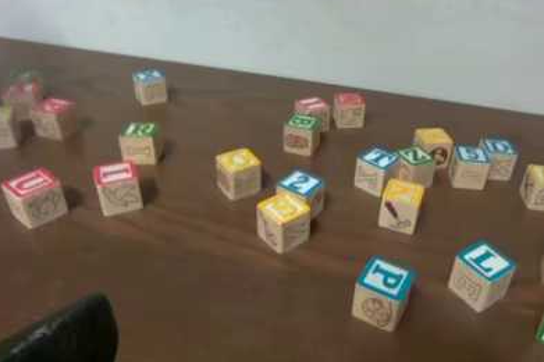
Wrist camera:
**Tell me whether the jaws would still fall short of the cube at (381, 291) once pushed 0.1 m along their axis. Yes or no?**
yes

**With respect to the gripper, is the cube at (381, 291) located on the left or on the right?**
right

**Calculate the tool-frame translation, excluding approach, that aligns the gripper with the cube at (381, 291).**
right by 0.025 m; down by 0.114 m

